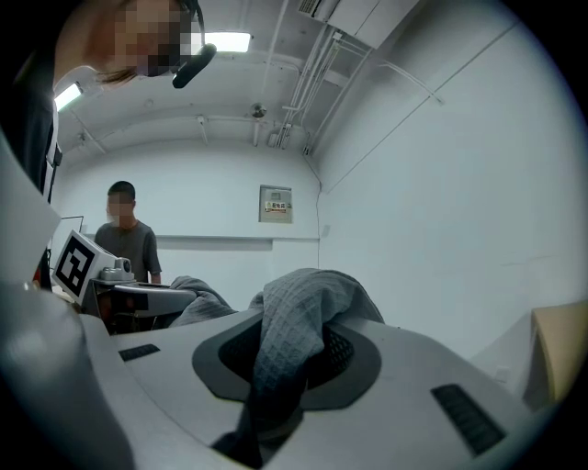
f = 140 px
In terms of distance to the camera, which is greater: the spot at pixel (268,117) or the spot at pixel (378,225)?
=> the spot at pixel (268,117)
i need the depth for the spot at pixel (199,214)
In m, please.
=> 1.49 meters
camera to the spot at pixel (277,250) distance pls
In m, please.
=> 1.72 meters
how far the spot at pixel (309,244) from the spot at pixel (268,117)
In m, please.
=> 1.88 meters
How far from the camera would you say the spot at pixel (359,243) is? In m, please.
=> 1.32 meters
Please report the distance between the lens and the spot at pixel (356,150). In m, please.
=> 1.33 meters
Does the spot at pixel (309,244) sit beyond the 1.5 meters mark from the camera? Answer yes or no.
=> yes
What's the length of the vector from the spot at pixel (359,243) to the spot at pixel (378,225)? In m, please.
=> 0.28 meters
